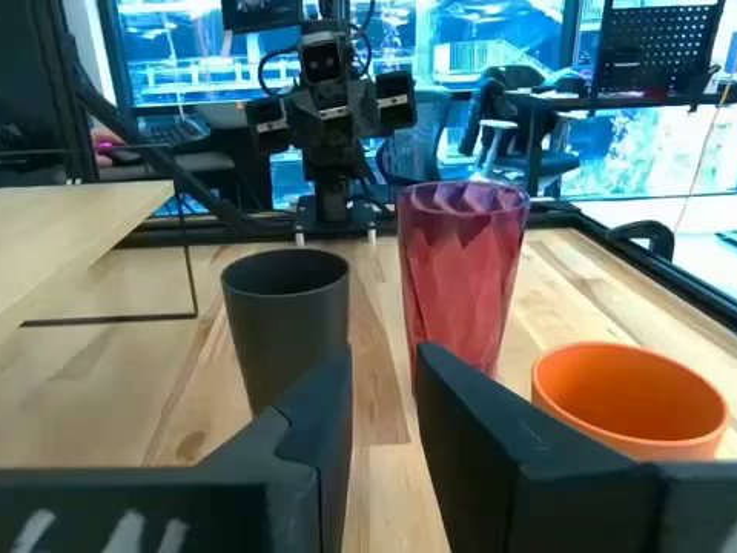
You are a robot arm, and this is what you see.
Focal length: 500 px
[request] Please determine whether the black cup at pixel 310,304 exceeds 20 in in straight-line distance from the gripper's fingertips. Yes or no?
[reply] no
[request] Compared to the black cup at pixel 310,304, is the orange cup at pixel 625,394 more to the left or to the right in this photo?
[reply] right
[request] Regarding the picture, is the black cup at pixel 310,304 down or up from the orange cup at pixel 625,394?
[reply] up
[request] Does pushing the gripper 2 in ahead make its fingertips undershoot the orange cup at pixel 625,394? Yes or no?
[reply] yes
